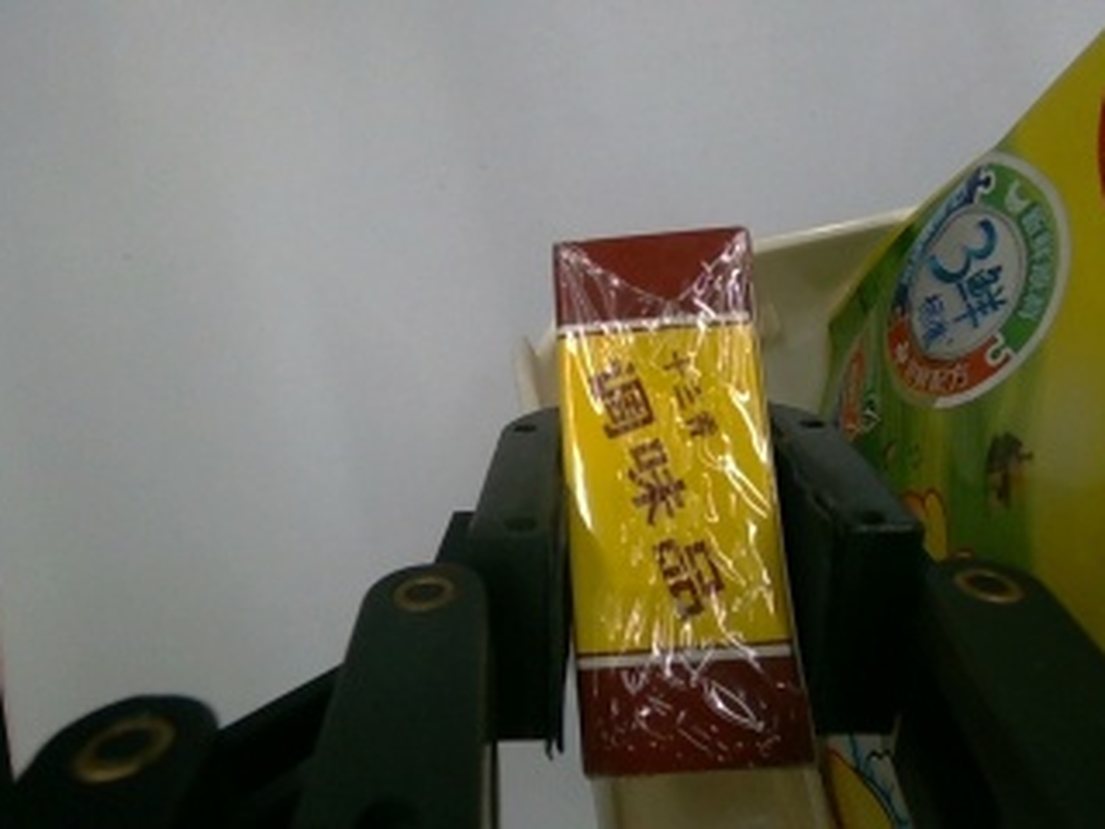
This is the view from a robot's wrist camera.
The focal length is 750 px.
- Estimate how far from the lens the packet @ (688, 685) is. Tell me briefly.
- 82 mm, roughly.
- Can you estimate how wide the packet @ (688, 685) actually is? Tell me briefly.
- About 24 mm.
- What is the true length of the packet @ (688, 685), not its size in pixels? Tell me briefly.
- It comes to about 63 mm.
